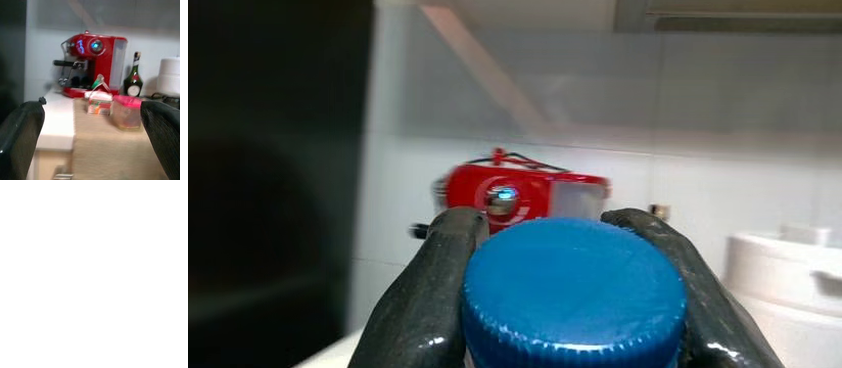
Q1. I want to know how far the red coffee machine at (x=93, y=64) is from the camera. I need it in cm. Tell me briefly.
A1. Estimated at 68.2 centimeters.

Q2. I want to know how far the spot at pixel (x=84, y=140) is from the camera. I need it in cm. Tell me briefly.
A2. Estimated at 30.6 centimeters.

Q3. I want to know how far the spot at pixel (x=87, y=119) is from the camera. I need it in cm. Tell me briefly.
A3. Estimated at 41.0 centimeters.

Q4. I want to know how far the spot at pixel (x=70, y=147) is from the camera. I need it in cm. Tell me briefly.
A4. Estimated at 31.0 centimeters.

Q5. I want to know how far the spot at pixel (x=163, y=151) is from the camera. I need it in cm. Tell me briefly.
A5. Estimated at 7.7 centimeters.

